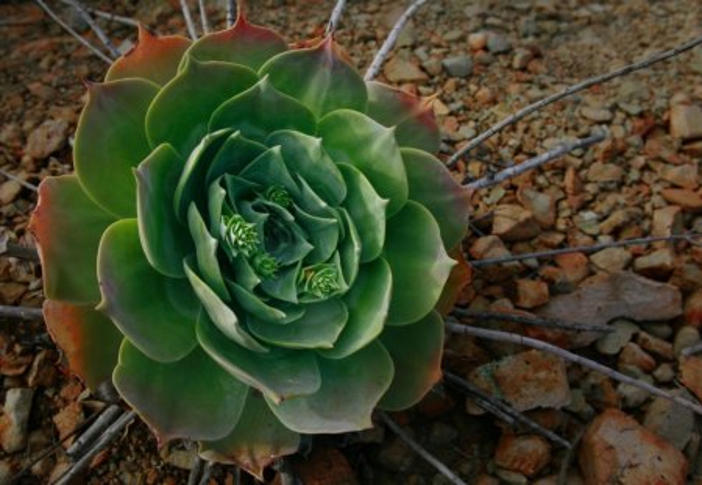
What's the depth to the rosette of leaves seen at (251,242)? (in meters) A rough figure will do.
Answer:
0.42
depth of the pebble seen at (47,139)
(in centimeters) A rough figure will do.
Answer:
58
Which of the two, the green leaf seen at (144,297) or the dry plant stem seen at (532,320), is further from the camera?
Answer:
dry plant stem
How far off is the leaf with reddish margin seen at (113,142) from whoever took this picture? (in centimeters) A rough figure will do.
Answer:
42
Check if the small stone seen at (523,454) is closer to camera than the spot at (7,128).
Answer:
yep
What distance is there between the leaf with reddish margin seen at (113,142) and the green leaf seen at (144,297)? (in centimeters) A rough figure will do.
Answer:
5
